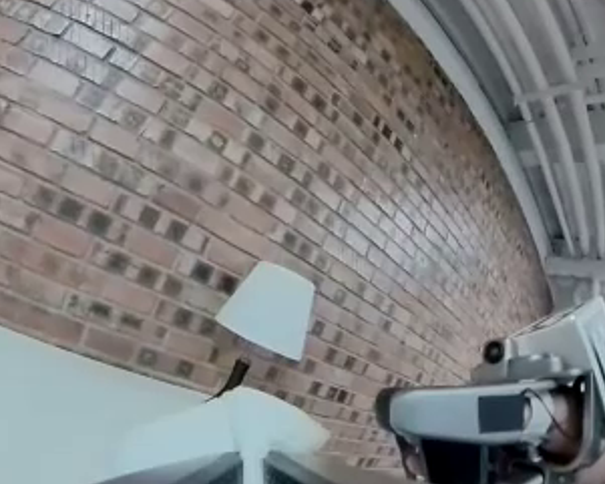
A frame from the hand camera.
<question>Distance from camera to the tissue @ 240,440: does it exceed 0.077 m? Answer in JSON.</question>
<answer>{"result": true}</answer>
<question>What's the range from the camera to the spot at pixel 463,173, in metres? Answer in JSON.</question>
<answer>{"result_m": 1.445}</answer>
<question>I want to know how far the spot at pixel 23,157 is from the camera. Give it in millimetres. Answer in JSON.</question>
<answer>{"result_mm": 478}</answer>
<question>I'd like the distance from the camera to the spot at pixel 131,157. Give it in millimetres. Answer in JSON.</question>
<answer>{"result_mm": 617}</answer>
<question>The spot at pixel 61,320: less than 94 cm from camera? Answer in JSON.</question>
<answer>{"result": true}</answer>
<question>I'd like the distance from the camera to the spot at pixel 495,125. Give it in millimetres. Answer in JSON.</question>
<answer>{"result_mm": 1714}</answer>
